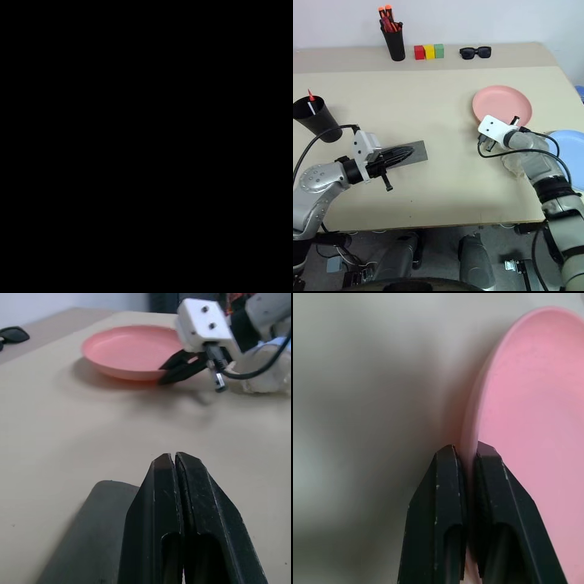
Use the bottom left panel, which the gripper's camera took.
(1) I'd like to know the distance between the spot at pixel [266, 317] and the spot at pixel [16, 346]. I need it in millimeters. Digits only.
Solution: 500
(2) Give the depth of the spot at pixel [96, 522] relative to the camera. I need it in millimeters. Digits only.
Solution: 161
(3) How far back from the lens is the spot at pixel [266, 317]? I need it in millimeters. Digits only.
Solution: 260
